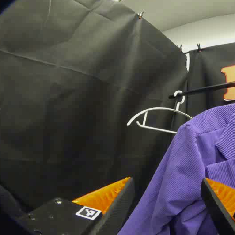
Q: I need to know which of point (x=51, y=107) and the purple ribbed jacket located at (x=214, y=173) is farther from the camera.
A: point (x=51, y=107)
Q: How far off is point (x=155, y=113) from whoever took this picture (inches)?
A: 33.7 in
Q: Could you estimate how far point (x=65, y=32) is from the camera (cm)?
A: 50.0 cm
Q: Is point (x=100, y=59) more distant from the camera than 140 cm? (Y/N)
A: N
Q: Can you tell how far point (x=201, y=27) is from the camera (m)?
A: 1.544 m
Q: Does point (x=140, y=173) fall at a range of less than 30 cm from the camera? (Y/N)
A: N
